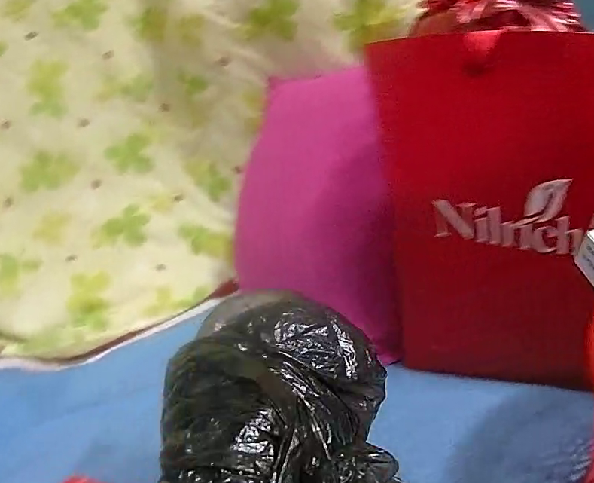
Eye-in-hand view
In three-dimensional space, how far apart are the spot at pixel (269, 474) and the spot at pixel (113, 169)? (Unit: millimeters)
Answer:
About 961 millimeters apart.
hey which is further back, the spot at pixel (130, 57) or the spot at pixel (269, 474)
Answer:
I'd go with the spot at pixel (130, 57).
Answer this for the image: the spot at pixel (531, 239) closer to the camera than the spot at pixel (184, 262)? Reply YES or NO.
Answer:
YES.
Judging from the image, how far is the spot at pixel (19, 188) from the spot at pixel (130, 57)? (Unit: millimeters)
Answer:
I get 370 millimeters.
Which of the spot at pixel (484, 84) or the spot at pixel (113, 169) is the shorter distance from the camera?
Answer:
The spot at pixel (484, 84).
